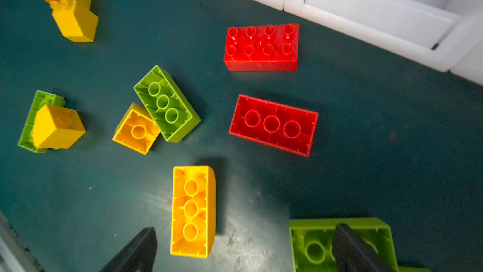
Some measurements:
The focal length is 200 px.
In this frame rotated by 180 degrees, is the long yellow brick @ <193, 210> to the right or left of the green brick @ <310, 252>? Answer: right
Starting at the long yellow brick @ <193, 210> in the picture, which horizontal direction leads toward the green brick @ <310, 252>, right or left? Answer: right
